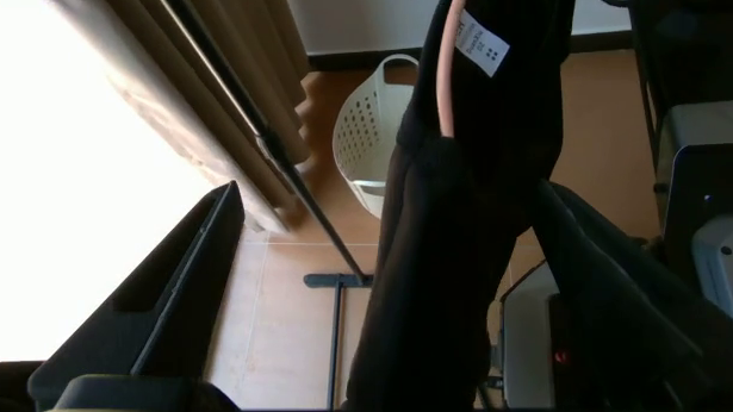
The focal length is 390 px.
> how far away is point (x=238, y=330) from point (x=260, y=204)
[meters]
about 0.440m
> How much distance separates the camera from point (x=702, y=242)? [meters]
about 0.361m
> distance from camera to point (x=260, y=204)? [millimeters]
about 1168mm
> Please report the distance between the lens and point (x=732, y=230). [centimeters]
about 35.4cm
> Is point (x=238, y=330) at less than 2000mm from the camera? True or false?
true
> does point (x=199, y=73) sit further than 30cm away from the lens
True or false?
true
